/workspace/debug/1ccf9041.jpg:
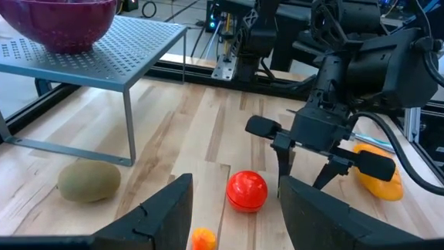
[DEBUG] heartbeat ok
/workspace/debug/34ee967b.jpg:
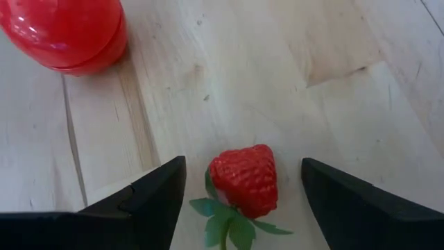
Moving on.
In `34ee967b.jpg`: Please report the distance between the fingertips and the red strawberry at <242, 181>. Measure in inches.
1.0 inches.
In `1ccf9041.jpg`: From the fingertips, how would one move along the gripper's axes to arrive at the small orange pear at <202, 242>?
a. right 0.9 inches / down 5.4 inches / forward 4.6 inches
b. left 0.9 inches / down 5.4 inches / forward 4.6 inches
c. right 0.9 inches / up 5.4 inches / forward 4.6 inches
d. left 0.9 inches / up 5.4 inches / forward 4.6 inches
b. left 0.9 inches / down 5.4 inches / forward 4.6 inches
